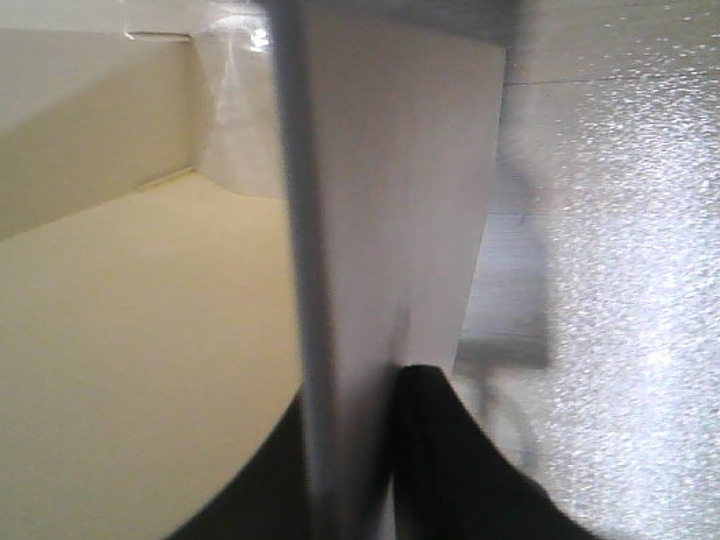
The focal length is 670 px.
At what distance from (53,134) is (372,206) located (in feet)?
1.377

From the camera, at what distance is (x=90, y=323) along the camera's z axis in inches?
12.63

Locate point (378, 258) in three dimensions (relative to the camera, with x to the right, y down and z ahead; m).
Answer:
(0.003, -0.002, 0.095)

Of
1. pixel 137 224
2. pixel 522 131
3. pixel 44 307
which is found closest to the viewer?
pixel 44 307

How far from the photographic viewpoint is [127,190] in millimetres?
522

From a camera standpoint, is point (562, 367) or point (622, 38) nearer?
point (622, 38)

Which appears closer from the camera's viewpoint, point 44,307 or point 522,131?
point 44,307

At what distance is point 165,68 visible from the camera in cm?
46.7

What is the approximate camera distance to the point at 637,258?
0.559 metres

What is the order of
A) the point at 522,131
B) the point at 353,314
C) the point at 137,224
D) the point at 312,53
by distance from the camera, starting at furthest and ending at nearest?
1. the point at 522,131
2. the point at 137,224
3. the point at 353,314
4. the point at 312,53

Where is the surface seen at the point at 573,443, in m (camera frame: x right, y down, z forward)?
(0.221, 0.180, 0.705)

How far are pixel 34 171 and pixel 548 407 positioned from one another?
53.0 cm

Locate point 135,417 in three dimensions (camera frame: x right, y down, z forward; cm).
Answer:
(-8.3, 5.5, 25.7)

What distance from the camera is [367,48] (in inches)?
3.15

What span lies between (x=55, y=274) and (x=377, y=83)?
13.07 inches

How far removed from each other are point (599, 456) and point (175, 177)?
1.630ft

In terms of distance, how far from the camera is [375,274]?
9.4 centimetres

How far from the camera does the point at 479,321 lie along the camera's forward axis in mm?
718

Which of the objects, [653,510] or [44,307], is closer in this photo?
[44,307]

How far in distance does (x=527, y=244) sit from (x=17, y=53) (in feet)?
1.407

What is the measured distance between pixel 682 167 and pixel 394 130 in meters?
0.507

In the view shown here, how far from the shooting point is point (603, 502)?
27.72 inches

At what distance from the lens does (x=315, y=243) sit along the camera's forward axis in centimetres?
6.9
